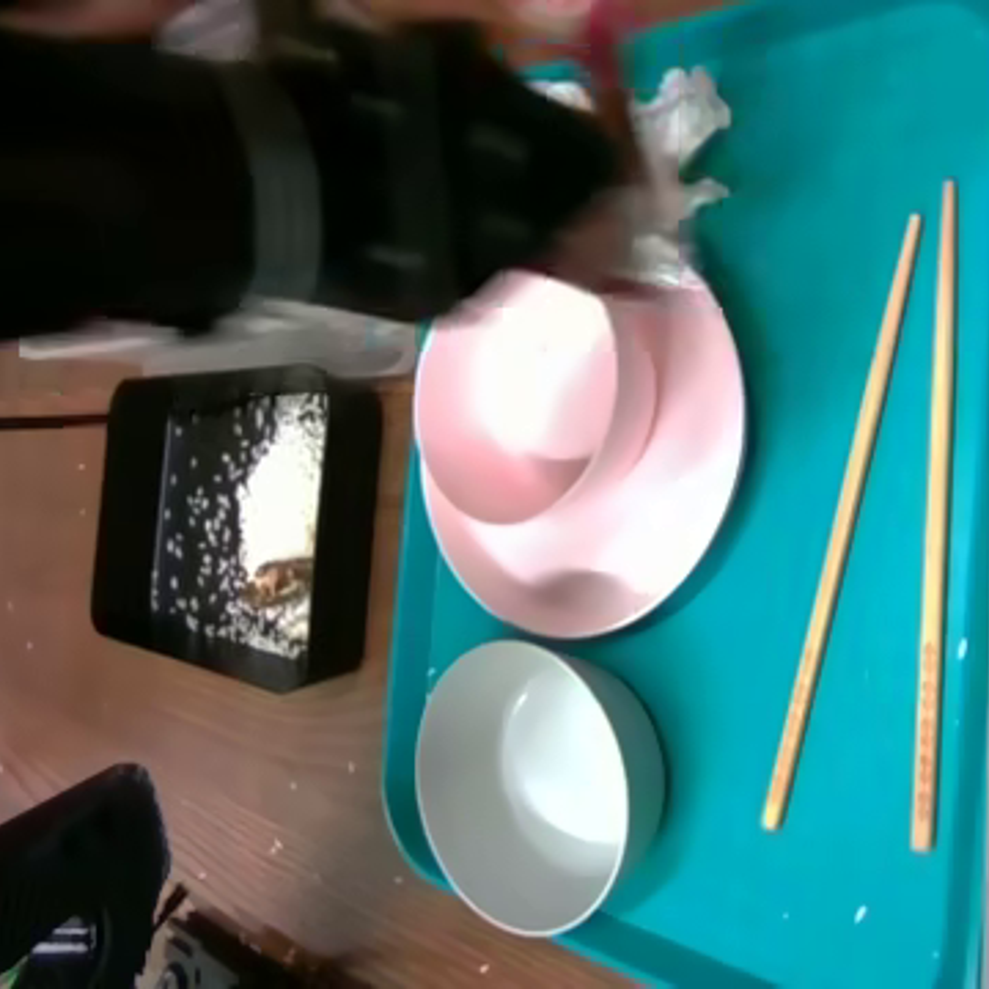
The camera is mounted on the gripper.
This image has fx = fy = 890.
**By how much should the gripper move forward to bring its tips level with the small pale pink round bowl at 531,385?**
approx. 33.9cm

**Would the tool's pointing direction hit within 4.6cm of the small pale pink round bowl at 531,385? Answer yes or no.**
no

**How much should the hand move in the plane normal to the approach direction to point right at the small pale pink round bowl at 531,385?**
2.7cm left and 6.1cm down

